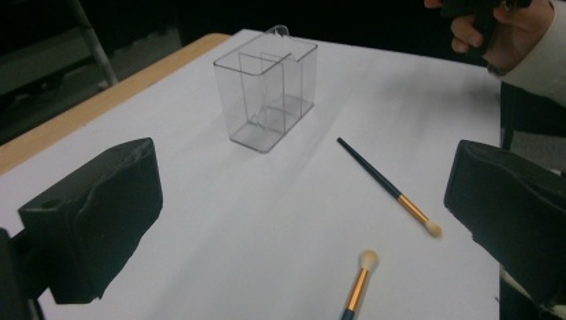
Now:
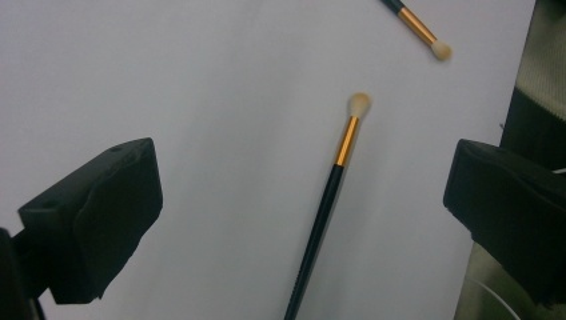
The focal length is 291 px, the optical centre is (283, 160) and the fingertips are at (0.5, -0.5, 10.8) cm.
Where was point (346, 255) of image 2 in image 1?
out of view
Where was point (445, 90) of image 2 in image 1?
[441, 259]
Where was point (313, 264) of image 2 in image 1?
out of view
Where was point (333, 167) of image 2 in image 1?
[344, 311]
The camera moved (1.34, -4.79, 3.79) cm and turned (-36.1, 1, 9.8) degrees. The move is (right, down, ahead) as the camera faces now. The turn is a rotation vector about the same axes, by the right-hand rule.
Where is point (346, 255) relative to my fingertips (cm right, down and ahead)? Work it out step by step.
Match in image 1: out of view, so can't triangulate
Depth ≈ 19.1 cm
Right of the camera = (x - centre x) · depth / focal length = (346 - 283) · 19.1 / 291 = 4.1 cm
Down from the camera = (y - centre y) · depth / focal length = (255 - 160) · 19.1 / 291 = 6.2 cm
From the fingertips = (right, down, depth) - fingertips = (4.1, 6.2, 19.1) - (0.5, -0.5, 10.8) = (3.6, 6.7, 8.3) cm
Is that point where the fingertips would close? no
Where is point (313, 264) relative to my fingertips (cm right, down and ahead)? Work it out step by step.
Match in image 1: out of view, so can't triangulate
Depth ≈ 19.1 cm
Right of the camera = (x - centre x) · depth / focal length = (313 - 283) · 19.1 / 291 = 2.0 cm
Down from the camera = (y - centre y) · depth / focal length = (264 - 160) · 19.1 / 291 = 6.8 cm
From the fingertips = (right, down, depth) - fingertips = (2.0, 6.8, 19.1) - (0.5, -0.5, 10.8) = (1.5, 7.3, 8.3) cm
Is that point where the fingertips would close? no
